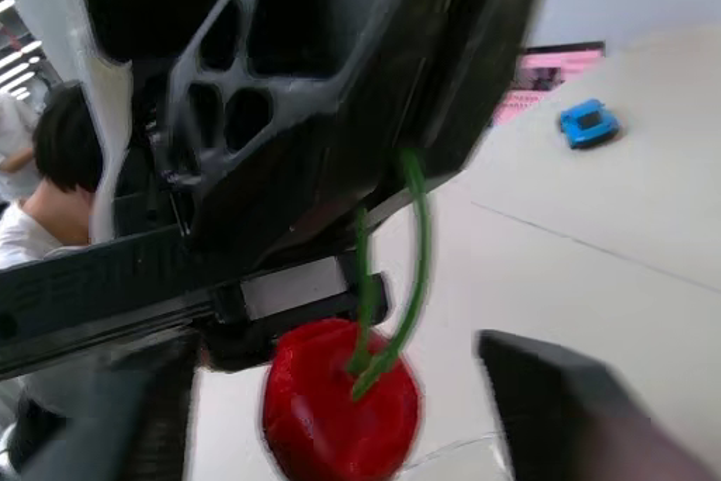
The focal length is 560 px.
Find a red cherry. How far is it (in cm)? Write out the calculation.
Pixel: (339, 449)
Edges: (266, 389), (415, 437)
Apparent size = sqrt((415 - 266)**2 + (437 - 389)**2) = 157 px
Actual size ~ 2.4 cm
Depth = focal length * actual size / apparent size = 560 * 2.4 / 157 = 8.6 cm
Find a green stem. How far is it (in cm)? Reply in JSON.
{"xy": [382, 362], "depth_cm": 8.7}
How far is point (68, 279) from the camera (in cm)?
9.2
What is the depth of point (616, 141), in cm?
53.4
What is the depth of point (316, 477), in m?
0.083
